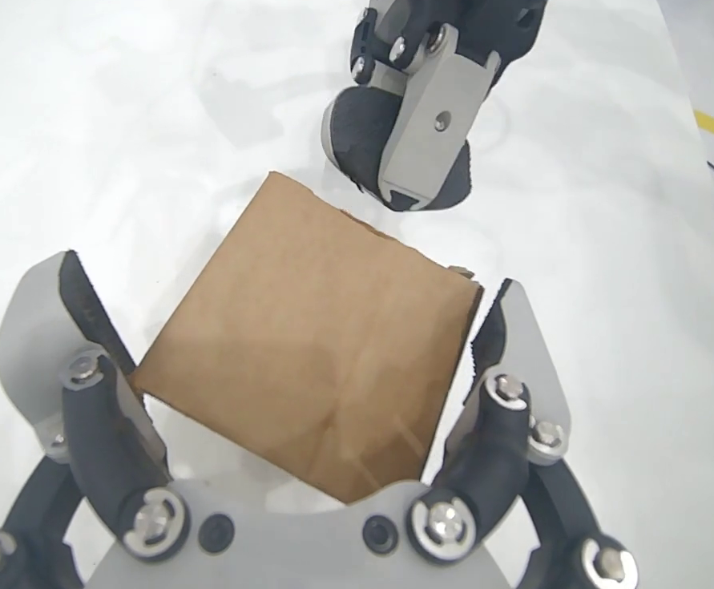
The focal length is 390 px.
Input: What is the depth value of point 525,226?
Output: About 0.262 m.
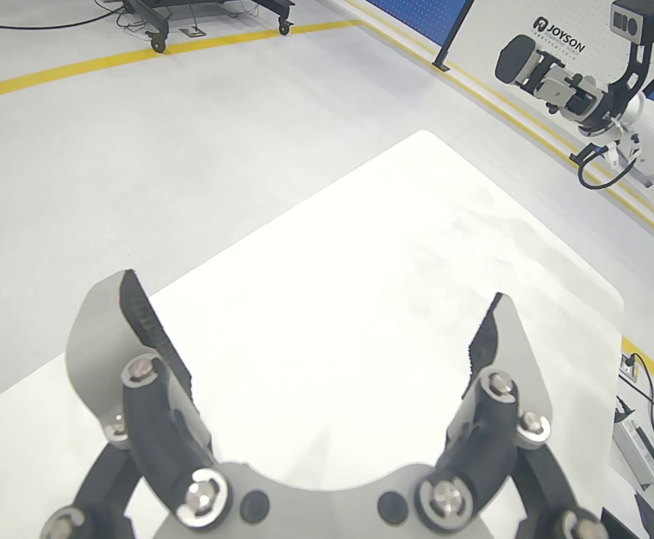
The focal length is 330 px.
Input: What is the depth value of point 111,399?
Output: About 0.075 m.
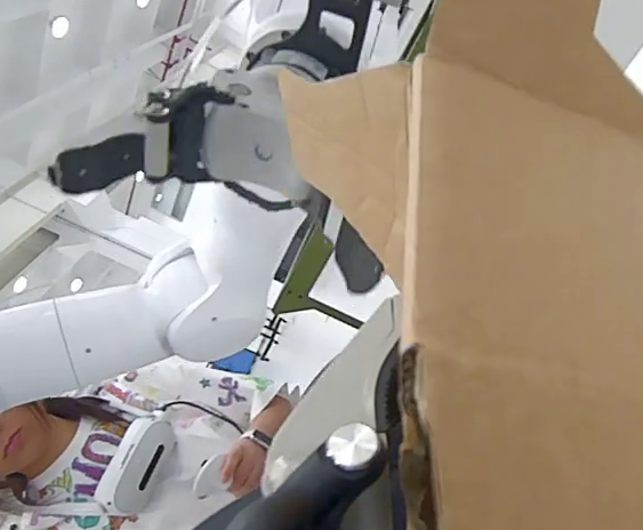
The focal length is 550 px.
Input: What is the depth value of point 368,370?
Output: About 0.100 m.
